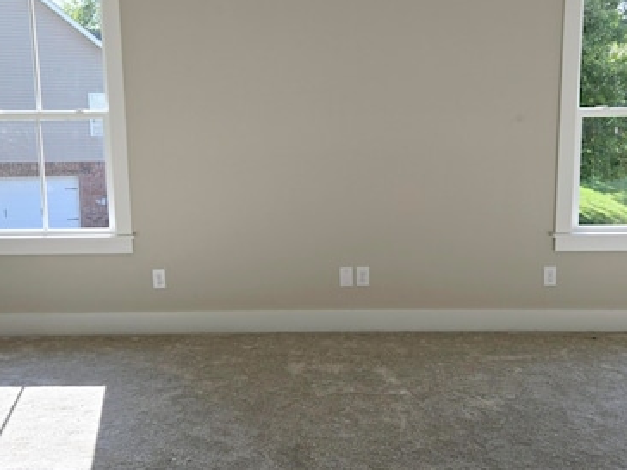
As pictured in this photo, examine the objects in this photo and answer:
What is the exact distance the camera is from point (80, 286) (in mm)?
3829

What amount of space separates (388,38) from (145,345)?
241 cm

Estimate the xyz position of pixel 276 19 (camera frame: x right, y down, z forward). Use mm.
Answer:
(-223, -1327, 3470)

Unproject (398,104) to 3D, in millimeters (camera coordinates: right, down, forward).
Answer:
(538, -824, 3529)

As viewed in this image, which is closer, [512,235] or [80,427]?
[80,427]

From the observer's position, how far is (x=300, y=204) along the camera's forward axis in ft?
12.1

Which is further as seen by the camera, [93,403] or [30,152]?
[30,152]

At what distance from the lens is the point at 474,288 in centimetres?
371

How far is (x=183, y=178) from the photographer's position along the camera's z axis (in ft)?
12.1

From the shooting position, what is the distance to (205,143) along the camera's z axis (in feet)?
11.9

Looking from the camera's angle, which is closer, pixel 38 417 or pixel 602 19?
pixel 38 417

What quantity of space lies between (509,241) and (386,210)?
81 cm

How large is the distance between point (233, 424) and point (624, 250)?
2.64 m

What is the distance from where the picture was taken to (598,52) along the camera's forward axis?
3450 millimetres

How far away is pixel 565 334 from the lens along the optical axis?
362 centimetres

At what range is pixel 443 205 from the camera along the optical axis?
11.9 feet

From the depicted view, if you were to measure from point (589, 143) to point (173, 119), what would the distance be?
2647 millimetres

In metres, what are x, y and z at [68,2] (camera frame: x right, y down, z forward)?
(-1.52, -1.45, 3.57)

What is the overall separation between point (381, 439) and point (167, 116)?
230 cm

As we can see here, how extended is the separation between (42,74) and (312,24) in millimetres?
1734

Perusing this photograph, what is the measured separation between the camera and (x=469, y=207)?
11.9 feet
